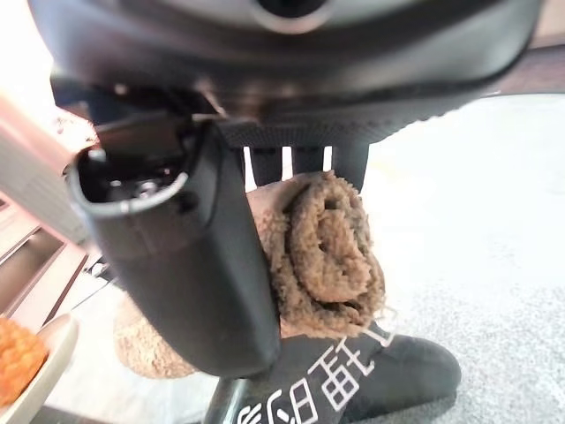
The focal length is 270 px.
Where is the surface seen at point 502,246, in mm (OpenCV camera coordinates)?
(404, 47, 488)

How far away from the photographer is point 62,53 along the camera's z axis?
4.5cm

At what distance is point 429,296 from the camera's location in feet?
1.631

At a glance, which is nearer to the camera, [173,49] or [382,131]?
[173,49]

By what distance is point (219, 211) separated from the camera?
0.200 feet

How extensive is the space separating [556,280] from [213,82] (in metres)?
0.575

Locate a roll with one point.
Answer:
(322, 257)

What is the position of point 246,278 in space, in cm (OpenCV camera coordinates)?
(-1.0, 1.6, 7.5)

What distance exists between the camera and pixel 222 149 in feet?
0.214

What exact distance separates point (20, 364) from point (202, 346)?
42.5cm

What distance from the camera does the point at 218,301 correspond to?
7.1 cm

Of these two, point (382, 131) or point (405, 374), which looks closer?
point (382, 131)

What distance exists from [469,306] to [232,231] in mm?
525

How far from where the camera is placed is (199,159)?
5.7cm

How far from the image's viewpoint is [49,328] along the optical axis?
0.379m

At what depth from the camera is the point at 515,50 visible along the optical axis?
4.9 cm

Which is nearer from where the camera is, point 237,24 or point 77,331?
point 237,24

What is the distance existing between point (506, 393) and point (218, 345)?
0.464 metres
